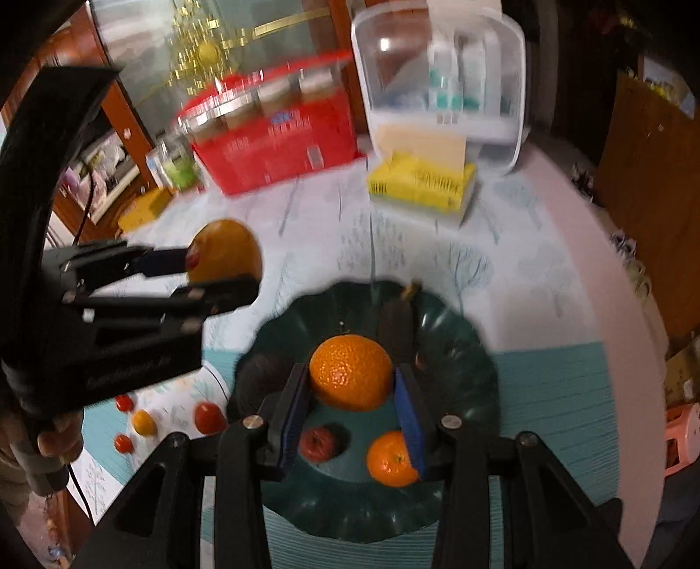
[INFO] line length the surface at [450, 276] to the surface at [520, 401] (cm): 15.4
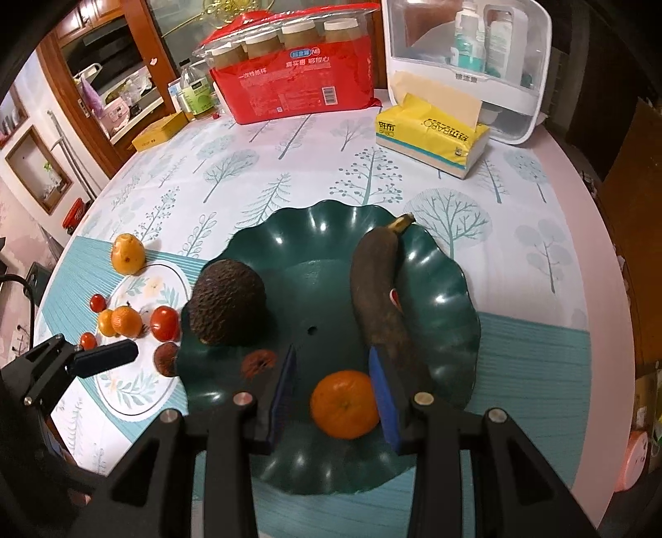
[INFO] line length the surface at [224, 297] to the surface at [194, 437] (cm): 11.2
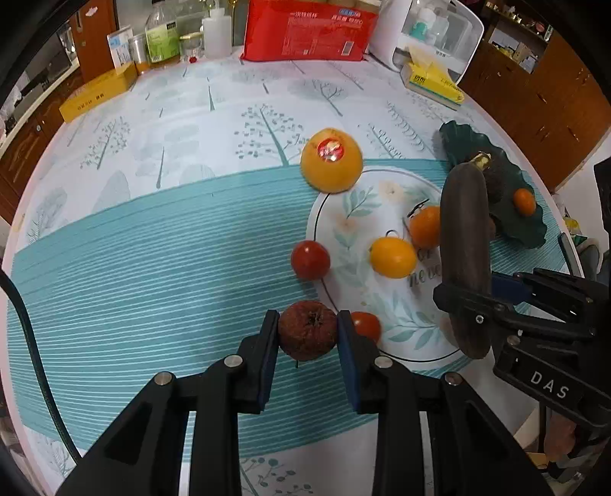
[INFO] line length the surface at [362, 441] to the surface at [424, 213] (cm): 18.5
